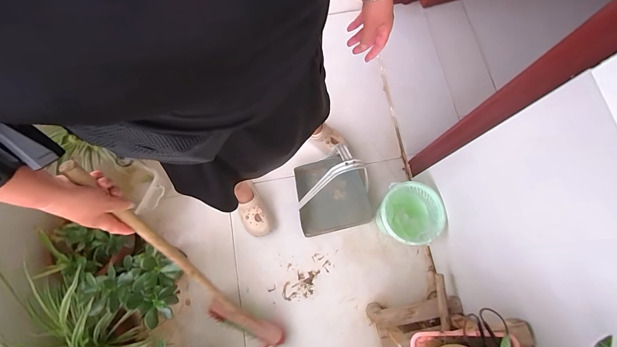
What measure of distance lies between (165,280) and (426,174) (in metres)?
0.998

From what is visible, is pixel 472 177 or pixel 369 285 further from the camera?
pixel 369 285

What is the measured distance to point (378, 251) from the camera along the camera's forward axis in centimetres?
120.1

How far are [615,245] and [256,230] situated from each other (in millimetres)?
995

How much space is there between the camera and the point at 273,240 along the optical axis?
3.853 feet

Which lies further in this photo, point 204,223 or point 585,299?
point 204,223

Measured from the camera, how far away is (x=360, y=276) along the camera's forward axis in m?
1.172

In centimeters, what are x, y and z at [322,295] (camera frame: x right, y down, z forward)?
(5.5, 49.5, 114.6)

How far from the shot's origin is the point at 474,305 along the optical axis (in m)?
0.963

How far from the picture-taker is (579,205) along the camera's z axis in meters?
0.571

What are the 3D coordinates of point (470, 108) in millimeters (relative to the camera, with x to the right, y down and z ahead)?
(748, -299, 1308)

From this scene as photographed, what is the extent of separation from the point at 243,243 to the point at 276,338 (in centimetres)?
37.3

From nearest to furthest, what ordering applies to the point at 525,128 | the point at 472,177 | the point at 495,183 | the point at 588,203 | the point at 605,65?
the point at 605,65 → the point at 588,203 → the point at 525,128 → the point at 495,183 → the point at 472,177

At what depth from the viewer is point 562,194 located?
1.997ft

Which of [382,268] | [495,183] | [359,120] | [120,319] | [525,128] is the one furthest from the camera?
[359,120]

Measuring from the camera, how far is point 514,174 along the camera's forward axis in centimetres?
73.6

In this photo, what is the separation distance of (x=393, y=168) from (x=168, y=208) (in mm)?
973

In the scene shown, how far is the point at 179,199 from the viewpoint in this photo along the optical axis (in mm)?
1171

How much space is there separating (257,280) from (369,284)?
458mm

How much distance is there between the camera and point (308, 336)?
1140 mm

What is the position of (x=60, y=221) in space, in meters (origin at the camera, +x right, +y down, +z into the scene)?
(-0.852, 0.165, 0.972)

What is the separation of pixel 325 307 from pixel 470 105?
3.627 feet

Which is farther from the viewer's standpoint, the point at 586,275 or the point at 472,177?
the point at 472,177
